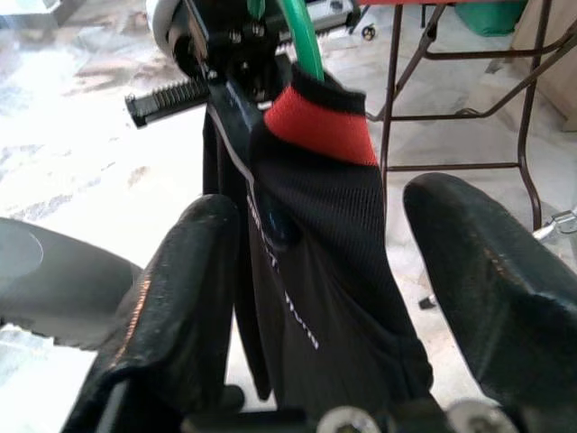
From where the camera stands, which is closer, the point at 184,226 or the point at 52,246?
the point at 184,226

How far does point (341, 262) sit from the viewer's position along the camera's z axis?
0.094 meters

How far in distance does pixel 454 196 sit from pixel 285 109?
0.048 metres

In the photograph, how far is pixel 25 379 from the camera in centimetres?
86.2

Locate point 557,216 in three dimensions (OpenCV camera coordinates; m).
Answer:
(0.549, 0.008, 0.737)

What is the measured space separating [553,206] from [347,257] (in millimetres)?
1307

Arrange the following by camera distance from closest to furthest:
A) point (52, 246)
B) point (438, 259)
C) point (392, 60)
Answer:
point (438, 259) < point (52, 246) < point (392, 60)

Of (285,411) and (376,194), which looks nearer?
(285,411)

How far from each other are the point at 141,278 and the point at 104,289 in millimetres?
293

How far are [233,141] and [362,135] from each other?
0.066 meters

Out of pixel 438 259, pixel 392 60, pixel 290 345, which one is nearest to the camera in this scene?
pixel 438 259

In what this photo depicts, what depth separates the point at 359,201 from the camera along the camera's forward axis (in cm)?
9.4

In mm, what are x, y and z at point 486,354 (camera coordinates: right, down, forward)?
(37, 27, 68)

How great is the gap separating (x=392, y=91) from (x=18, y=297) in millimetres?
930

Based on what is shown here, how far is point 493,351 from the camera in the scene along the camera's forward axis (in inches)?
2.61

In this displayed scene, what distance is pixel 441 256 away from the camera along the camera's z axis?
0.082 m

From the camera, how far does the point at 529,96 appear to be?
3.308 ft

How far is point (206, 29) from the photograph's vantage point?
15.2cm

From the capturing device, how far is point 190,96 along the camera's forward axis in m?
0.170

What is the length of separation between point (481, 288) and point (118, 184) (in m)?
1.325

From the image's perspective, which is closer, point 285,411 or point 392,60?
point 285,411

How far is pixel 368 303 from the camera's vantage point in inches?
3.69

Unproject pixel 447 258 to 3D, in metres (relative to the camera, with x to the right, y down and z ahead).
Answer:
(0.035, 0.010, 0.079)
